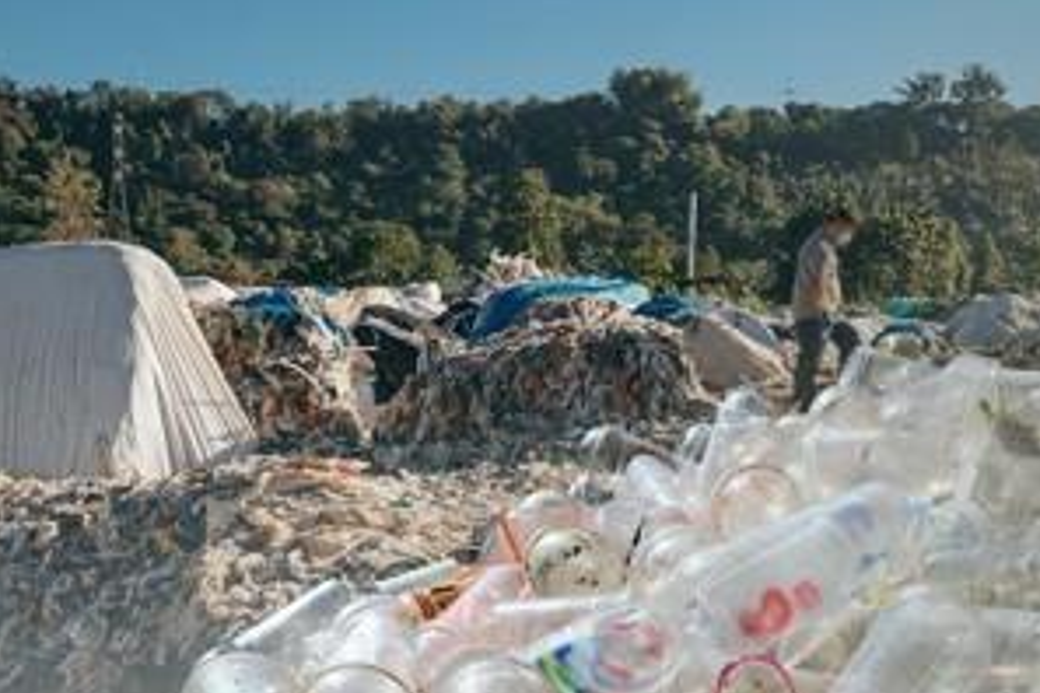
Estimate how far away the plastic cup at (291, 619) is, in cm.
365.2
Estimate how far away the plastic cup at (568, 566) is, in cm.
341.0
